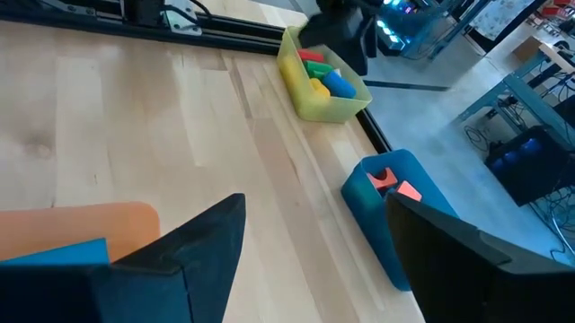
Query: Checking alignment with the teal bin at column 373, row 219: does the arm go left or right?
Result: I'm going with right.
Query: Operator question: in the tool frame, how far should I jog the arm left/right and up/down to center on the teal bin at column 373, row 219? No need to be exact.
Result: Move 11 cm right and 16 cm down.
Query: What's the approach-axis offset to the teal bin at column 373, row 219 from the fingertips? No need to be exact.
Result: 25 cm or so.
